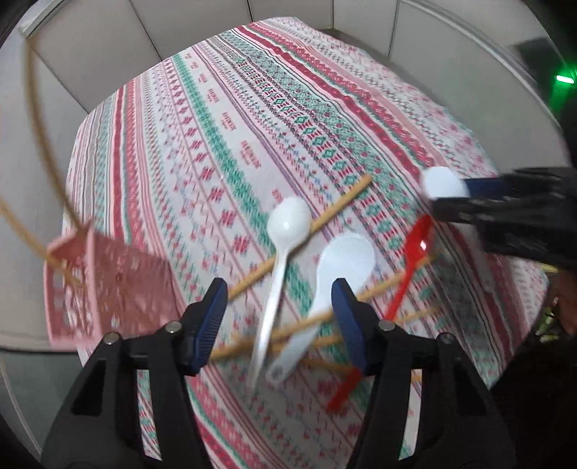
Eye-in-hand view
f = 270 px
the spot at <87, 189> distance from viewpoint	25.4 cm
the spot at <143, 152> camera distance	26.0 cm
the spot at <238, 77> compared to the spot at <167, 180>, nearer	the spot at <167, 180>
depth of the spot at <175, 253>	20.7 cm
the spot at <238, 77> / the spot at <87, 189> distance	27.9 cm
